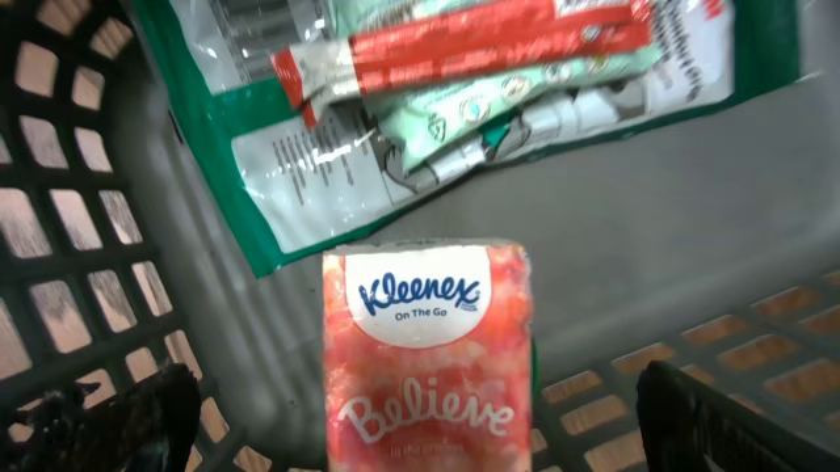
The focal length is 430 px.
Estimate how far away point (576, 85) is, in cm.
18.5
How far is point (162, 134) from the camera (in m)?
0.205
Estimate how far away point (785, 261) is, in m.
0.213
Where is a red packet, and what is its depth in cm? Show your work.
Location: (427, 302)
Opposite edges: (324, 356), (529, 356)
Size in the image = 529 - 324 = 205 px
Real size ~ 5.1 cm
Distance from the camera = focal length * real size / size in the image = 430 * 5.1 / 205 = 10.7 cm
